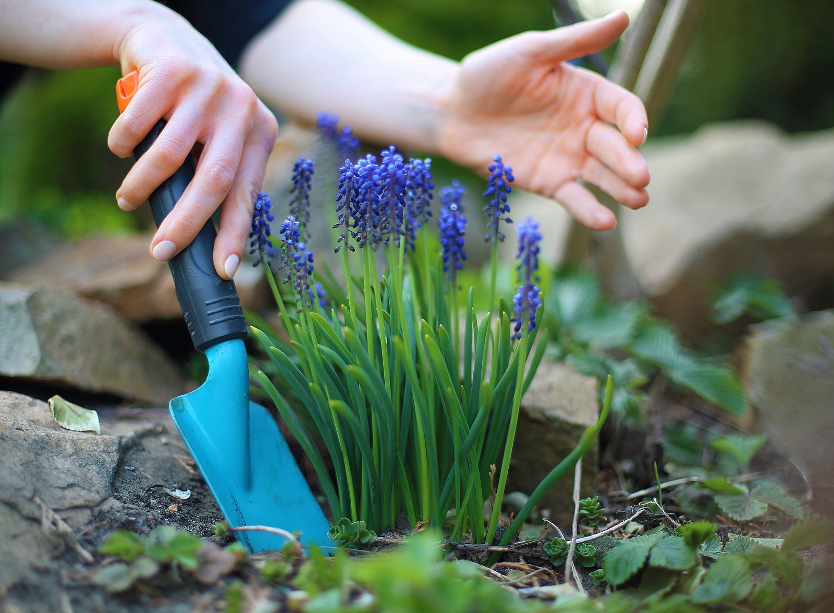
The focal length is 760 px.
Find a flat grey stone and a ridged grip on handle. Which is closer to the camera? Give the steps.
Flat grey stone: at (554, 433), depth ≈ 48.5 cm
Ridged grip on handle: at (197, 265), depth ≈ 40.7 cm
Depths: 40.7 < 48.5
Closer: ridged grip on handle
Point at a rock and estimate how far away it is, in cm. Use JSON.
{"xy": [123, 276], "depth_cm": 64.5}
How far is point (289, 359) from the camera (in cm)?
38.5
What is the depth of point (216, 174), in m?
0.403
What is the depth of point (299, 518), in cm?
40.6
